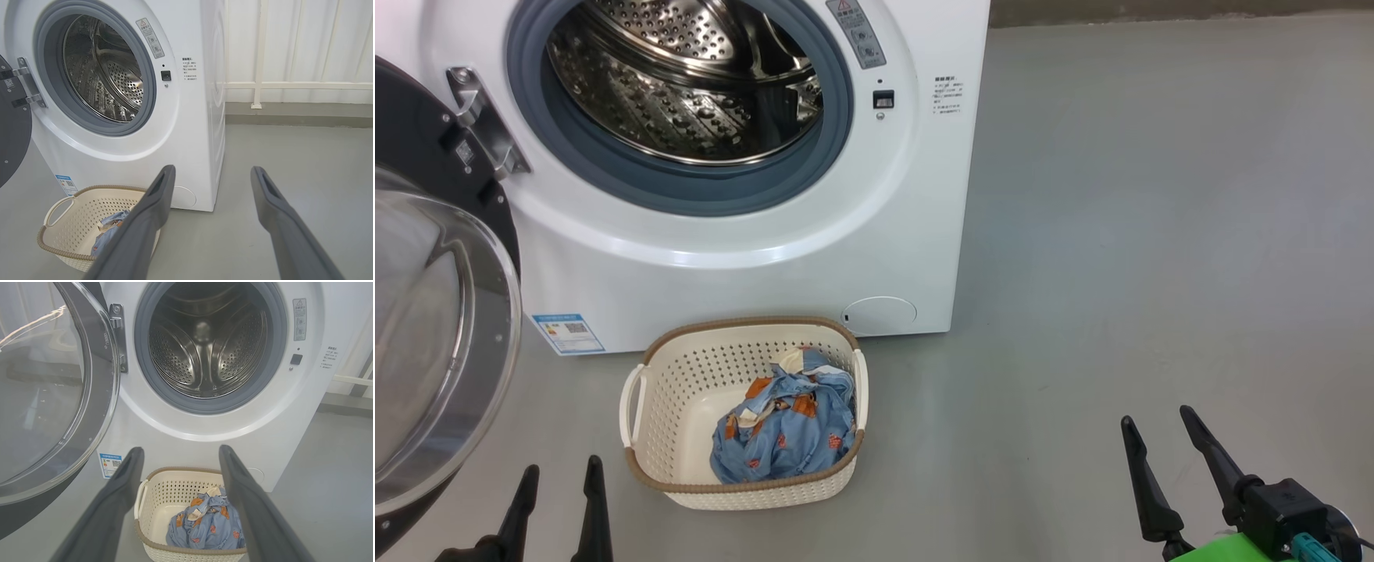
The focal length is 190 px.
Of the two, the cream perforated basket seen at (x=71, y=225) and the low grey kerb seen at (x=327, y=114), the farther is the low grey kerb.
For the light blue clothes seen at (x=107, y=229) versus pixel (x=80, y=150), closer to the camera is the light blue clothes seen at (x=107, y=229).
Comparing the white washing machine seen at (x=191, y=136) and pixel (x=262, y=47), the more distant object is pixel (x=262, y=47).
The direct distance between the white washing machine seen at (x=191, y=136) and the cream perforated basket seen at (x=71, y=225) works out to four hundred forty-six millimetres.
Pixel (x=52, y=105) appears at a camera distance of five hundred seventy-four millimetres.
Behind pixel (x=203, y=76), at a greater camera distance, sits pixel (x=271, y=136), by six hundred thirty-one millimetres.
